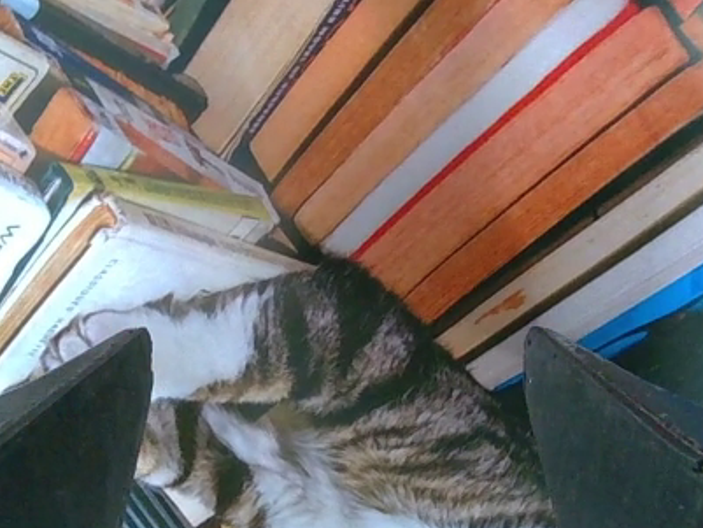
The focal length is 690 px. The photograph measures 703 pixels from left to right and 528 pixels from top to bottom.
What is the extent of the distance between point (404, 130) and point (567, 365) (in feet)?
0.20

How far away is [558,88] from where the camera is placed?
0.440ft

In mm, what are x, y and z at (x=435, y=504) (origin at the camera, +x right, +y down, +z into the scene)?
(22, 63, 181)

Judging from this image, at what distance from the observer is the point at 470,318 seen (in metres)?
0.16

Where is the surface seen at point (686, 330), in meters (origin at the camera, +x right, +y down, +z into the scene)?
(0.069, 0.014, 0.141)

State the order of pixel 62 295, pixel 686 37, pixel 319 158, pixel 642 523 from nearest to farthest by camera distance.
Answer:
1. pixel 642 523
2. pixel 686 37
3. pixel 319 158
4. pixel 62 295

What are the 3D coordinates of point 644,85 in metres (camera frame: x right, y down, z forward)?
(0.055, -0.033, 0.128)

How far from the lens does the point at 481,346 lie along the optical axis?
16.0 centimetres

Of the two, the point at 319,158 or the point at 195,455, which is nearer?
the point at 319,158

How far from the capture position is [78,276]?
0.655 ft

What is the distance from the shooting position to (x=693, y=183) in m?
0.13

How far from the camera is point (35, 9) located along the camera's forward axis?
17.2cm

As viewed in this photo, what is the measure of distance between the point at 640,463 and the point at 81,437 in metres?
0.08

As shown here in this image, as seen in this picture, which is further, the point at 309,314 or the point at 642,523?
the point at 309,314

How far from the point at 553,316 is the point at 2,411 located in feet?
0.36

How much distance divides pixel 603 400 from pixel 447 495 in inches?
3.37

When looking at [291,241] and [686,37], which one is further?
[291,241]

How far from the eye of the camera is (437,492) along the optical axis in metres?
0.18

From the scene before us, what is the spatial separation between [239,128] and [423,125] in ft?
0.15

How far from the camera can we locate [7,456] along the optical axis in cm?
8.4

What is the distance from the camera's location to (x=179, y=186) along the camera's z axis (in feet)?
0.57

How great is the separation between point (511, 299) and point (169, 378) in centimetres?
10.4

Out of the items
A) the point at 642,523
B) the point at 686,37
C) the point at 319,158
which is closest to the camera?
the point at 642,523
